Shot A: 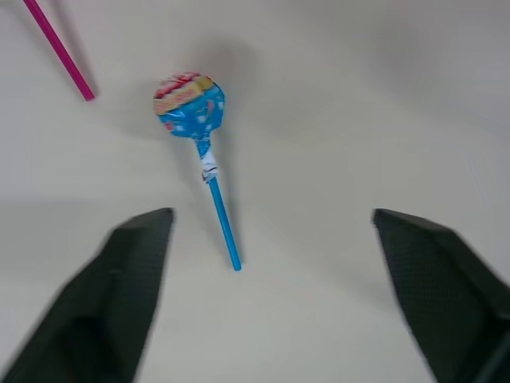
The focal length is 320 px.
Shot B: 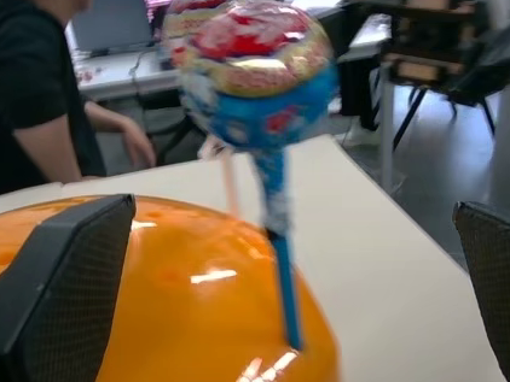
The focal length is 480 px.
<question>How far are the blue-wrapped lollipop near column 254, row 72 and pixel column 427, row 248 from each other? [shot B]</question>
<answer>377 mm</answer>
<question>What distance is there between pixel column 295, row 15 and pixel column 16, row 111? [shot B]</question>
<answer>885 mm</answer>
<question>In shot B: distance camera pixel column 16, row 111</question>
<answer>887 mm</answer>
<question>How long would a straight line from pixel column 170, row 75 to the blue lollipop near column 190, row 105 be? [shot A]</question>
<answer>23 mm</answer>
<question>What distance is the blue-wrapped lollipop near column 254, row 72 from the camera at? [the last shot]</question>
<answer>124 mm</answer>
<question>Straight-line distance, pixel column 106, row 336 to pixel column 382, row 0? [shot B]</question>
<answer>236 mm</answer>
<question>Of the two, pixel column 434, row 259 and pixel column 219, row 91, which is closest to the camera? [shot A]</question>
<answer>Pixel column 434, row 259</answer>
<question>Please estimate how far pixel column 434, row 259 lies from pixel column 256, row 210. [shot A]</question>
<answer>85 mm</answer>
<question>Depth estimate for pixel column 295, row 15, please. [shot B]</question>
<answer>134 mm</answer>
